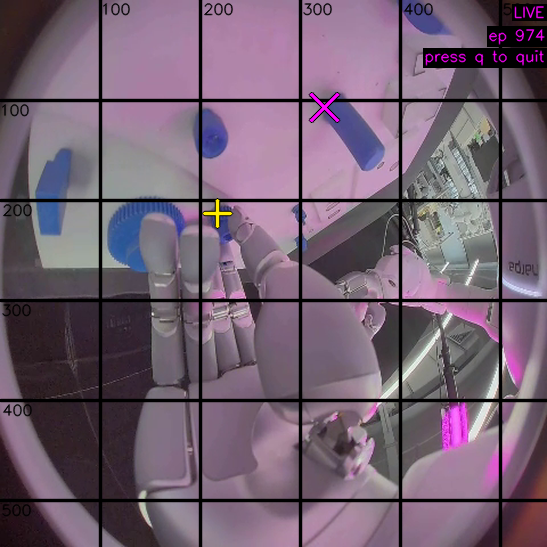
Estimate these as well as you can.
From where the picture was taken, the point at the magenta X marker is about 6.4 cm away.
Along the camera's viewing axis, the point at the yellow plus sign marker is 12.0 cm out.
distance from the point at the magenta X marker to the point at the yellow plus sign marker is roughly 9.9 cm
